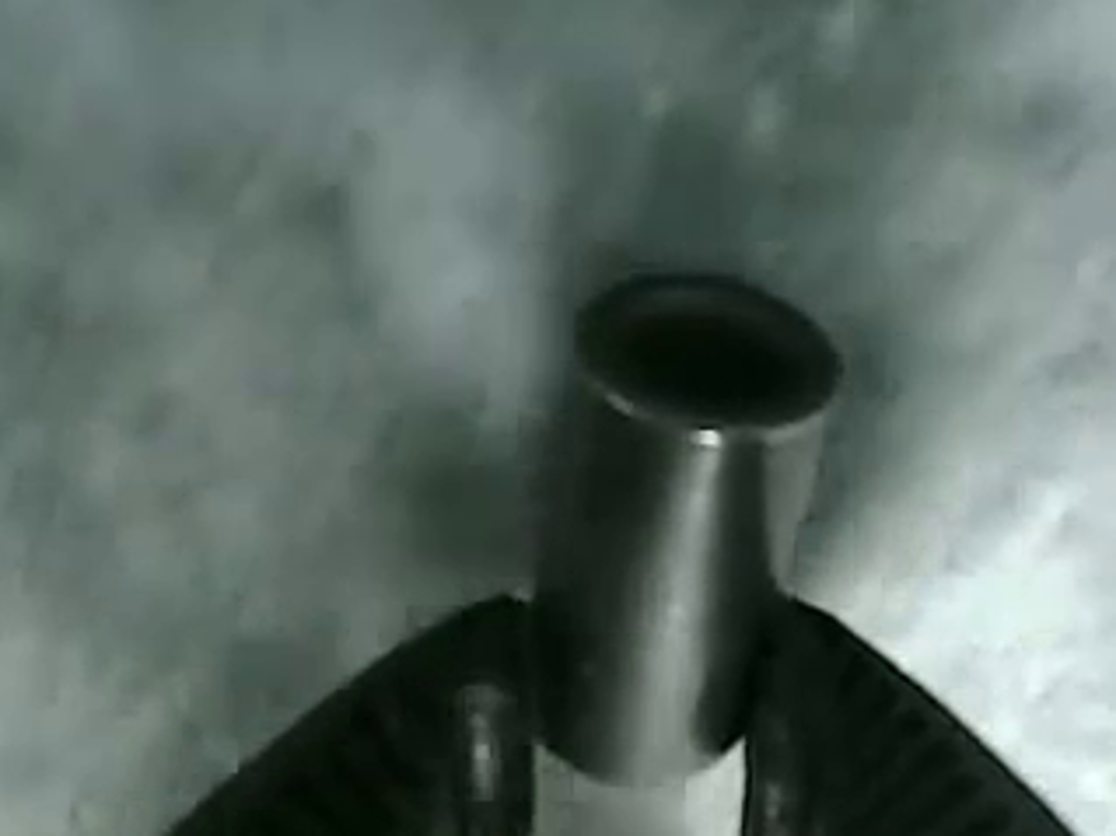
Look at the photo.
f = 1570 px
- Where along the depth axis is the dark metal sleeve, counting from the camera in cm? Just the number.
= 9.8
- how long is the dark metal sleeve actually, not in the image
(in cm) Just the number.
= 3.8
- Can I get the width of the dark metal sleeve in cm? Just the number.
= 1.7
